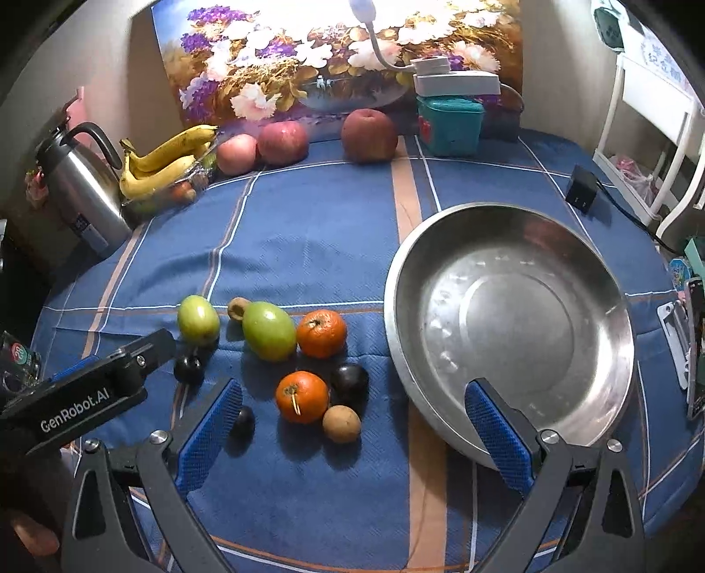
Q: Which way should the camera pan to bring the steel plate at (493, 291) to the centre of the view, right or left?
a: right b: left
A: a: right
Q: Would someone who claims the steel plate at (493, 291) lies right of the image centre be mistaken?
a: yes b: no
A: b: no
